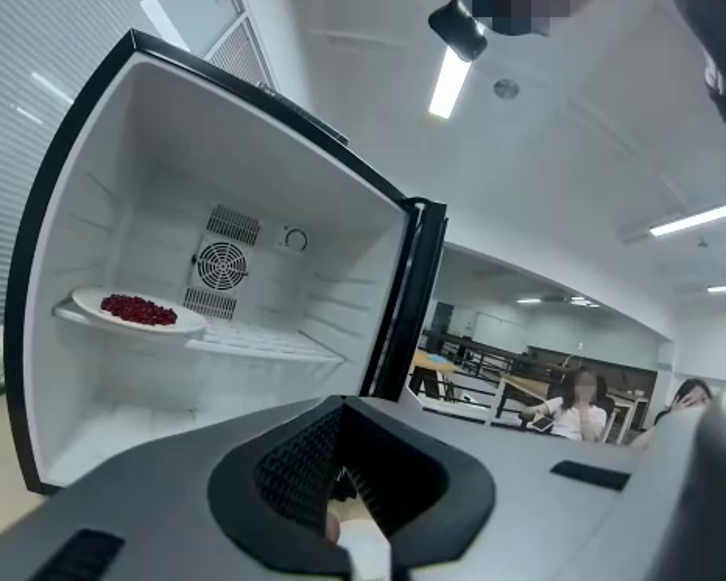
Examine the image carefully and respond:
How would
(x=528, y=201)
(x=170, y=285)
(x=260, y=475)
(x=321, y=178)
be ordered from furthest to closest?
(x=528, y=201) > (x=170, y=285) > (x=321, y=178) > (x=260, y=475)

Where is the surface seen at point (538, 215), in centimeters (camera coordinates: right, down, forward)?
(240.3, -98.9, 278.9)

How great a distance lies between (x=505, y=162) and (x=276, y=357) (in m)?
3.246

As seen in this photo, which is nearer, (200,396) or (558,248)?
(200,396)

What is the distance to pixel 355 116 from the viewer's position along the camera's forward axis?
7.907 ft

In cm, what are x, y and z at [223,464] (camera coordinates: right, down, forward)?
(-3.8, 5.0, 5.1)

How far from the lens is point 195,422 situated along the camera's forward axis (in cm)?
29.5

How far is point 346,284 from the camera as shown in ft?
1.270

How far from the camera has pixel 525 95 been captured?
5.103 ft

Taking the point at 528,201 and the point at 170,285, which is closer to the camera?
the point at 170,285

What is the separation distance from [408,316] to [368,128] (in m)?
3.013

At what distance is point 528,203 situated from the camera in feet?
9.076

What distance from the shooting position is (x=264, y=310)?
1.374 ft

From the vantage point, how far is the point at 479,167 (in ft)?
8.565

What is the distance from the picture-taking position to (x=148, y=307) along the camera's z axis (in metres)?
0.210

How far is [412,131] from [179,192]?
2.954m

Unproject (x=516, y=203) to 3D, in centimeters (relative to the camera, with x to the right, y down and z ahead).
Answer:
(205.6, -113.4, 278.1)

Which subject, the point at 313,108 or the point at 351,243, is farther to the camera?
the point at 313,108

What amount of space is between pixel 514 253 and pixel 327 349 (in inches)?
126.81

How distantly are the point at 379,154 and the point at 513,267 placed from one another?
2250mm

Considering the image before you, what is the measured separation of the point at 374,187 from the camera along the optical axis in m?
0.289

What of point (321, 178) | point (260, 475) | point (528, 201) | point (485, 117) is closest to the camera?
point (260, 475)

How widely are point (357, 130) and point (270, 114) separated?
2.998m
